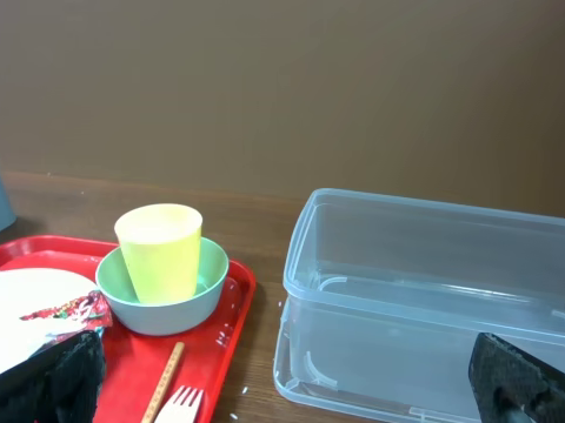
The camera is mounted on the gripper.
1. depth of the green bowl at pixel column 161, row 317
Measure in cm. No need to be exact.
32 cm
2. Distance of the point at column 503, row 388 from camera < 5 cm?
no
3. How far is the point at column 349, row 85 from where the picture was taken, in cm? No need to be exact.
55 cm
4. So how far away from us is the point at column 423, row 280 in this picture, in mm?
425 mm
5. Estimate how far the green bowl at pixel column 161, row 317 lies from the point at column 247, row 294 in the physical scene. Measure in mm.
96 mm
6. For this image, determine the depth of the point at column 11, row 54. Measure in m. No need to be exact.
0.59 m
